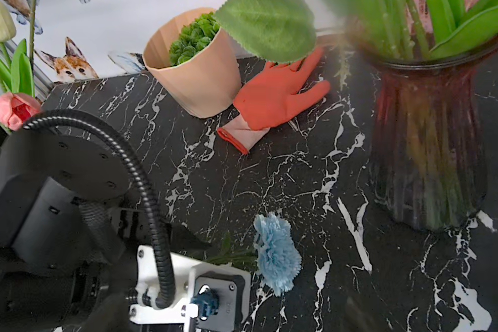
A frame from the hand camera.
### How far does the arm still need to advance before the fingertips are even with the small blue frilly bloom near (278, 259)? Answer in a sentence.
In the pointing direction, the distance still to close between the jaws and the small blue frilly bloom near (278, 259) is 175 mm.

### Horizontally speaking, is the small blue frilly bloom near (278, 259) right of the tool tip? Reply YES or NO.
YES.

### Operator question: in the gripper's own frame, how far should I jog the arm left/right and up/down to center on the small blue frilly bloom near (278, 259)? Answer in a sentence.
Move the gripper 39 mm to the right and 175 mm down.

